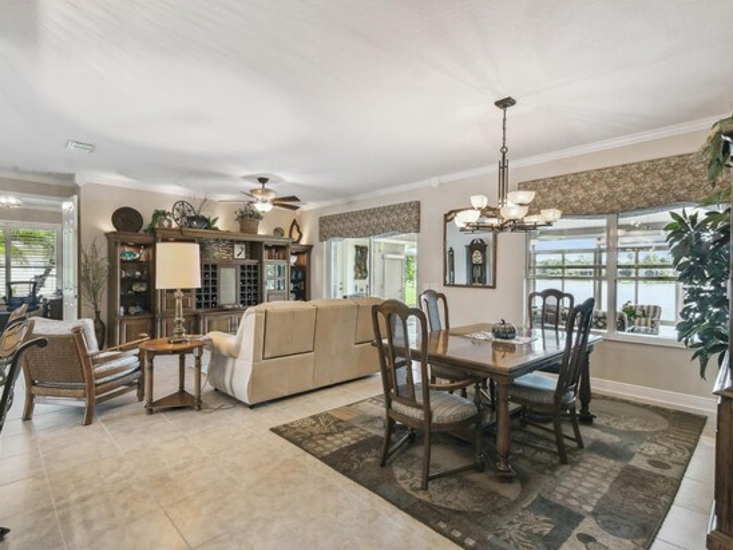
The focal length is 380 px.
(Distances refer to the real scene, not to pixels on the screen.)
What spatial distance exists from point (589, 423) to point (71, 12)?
4.61 m

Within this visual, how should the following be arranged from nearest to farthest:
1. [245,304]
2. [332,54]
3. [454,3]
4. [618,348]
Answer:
[454,3] < [332,54] < [618,348] < [245,304]

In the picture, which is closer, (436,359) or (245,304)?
(436,359)

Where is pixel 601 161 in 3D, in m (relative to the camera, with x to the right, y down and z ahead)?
(2.54, -1.24, 4.34)

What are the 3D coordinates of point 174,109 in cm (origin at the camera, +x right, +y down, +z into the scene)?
(-168, -145, 325)

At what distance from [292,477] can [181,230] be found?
15.3 ft

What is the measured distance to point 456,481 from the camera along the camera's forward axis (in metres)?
2.40

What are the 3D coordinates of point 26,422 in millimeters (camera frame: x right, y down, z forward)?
(-2825, 1221, 3027)

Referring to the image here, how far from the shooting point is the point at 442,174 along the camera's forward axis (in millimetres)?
5553

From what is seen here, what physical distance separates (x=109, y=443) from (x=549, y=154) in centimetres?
518

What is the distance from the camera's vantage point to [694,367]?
383 cm

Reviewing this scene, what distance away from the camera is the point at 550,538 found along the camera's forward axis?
75.6 inches

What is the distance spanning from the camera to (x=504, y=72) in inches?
109

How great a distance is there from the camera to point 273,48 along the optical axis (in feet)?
7.89

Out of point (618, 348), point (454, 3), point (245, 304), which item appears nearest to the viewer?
point (454, 3)

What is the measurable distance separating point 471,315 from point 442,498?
338 centimetres

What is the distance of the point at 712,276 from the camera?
284 cm

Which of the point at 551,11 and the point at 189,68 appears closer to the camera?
the point at 551,11

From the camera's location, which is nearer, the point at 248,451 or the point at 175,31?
the point at 175,31

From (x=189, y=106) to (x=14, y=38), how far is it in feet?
3.88

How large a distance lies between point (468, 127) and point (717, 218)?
2.04m

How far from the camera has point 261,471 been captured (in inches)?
95.2

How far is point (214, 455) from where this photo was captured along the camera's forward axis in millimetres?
2596
